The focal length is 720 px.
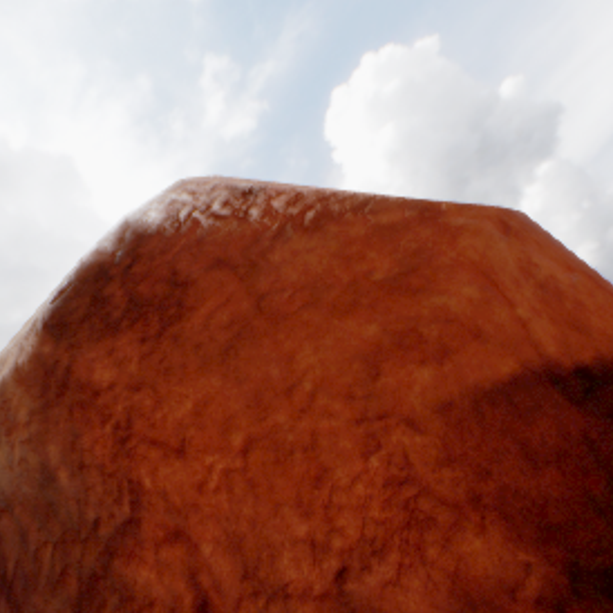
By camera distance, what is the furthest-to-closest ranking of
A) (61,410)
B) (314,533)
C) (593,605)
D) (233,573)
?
(61,410) > (233,573) > (314,533) > (593,605)

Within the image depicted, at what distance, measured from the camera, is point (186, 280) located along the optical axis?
7.70 ft

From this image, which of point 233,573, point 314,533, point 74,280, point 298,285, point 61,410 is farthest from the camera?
point 74,280

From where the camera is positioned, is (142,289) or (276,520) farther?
(142,289)

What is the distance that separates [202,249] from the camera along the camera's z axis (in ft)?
8.09

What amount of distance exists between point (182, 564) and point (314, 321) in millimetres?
774

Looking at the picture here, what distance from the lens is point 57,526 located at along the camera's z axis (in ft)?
7.40

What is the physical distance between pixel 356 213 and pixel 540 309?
732 mm

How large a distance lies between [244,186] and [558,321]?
54.2 inches

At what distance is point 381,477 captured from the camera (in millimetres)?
1653

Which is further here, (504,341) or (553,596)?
(504,341)

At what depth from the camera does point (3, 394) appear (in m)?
2.62

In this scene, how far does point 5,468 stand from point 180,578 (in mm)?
949

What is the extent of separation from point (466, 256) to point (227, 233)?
2.80 feet

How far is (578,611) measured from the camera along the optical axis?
51.1 inches

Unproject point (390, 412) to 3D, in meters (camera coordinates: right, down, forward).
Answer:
(0.20, 0.26, 1.72)

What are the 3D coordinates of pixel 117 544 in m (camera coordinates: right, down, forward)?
(-0.58, 0.72, 2.07)

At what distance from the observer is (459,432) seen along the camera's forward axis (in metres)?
1.62

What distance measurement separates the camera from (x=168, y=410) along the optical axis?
2.08 m

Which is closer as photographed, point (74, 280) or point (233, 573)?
point (233, 573)

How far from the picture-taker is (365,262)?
7.00 ft

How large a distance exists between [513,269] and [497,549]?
83cm

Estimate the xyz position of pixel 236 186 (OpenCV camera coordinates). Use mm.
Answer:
(-264, -421, 2837)
